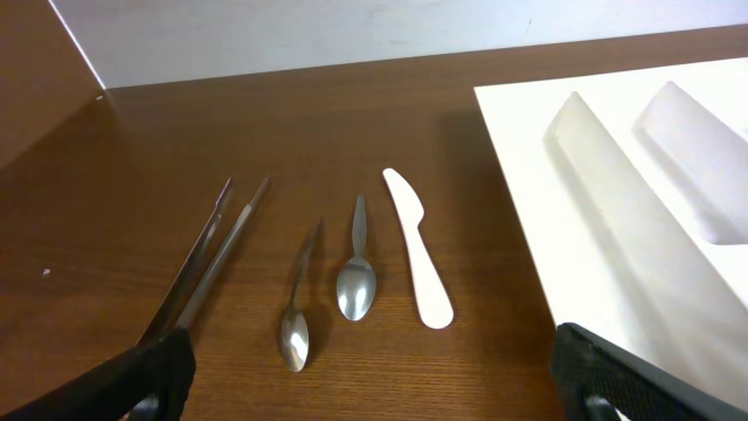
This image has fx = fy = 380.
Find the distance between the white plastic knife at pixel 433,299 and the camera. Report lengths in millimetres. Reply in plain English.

About 264 millimetres.

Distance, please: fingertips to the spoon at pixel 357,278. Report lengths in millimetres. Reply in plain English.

Estimated at 177 millimetres.

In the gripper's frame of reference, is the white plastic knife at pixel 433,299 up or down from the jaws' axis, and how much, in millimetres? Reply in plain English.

It's 99 millimetres down in the gripper's frame.

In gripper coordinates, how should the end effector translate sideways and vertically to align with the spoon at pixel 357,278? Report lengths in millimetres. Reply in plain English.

It's 13 millimetres left and 90 millimetres down in the gripper's frame.

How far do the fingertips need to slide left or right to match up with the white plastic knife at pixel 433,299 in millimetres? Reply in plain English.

About 41 millimetres right, I think.

